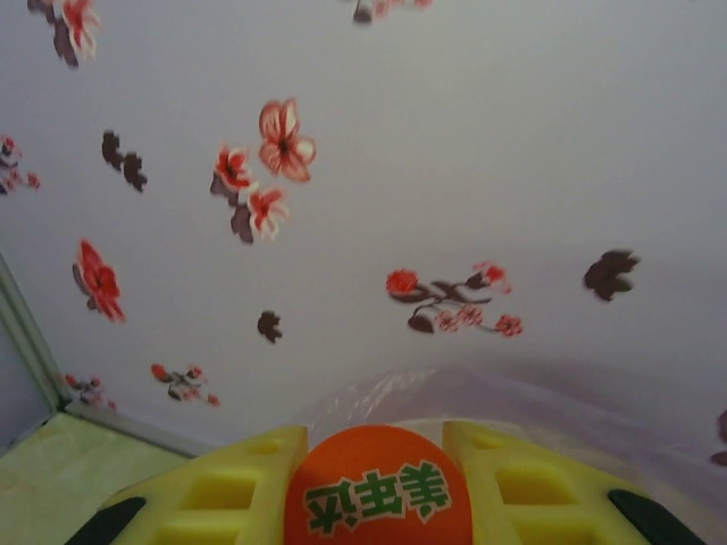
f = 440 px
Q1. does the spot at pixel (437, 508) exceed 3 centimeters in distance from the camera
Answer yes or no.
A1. yes

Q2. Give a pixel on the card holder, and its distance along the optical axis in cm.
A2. not visible

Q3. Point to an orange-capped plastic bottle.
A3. (377, 500)

